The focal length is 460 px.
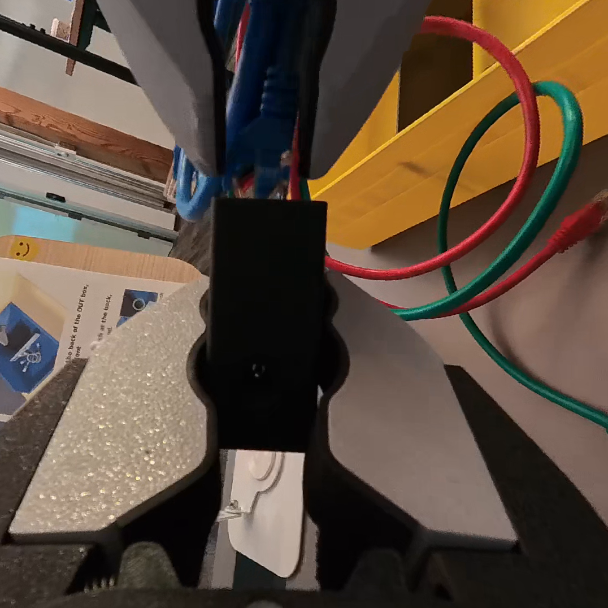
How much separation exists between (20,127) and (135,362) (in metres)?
3.194

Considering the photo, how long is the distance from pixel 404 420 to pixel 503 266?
0.130m

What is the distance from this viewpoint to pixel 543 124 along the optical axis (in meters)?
0.269

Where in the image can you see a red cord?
(583, 226)

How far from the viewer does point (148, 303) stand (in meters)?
0.417

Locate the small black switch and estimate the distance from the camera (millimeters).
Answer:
[269, 325], 93 millimeters

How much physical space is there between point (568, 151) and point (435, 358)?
0.431ft

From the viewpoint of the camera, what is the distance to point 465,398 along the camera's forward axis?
88 mm

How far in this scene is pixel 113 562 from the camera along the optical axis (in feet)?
0.198

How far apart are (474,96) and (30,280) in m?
0.384

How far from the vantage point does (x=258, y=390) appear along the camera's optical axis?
0.094 m

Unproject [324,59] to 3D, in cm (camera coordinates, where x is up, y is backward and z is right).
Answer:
(4.5, -8.5, 0.3)

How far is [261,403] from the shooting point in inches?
3.72

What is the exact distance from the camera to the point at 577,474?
248 mm

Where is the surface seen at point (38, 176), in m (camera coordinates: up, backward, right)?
(1.100, -3.776, -2.315)

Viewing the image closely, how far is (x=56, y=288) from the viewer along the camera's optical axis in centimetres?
40.4
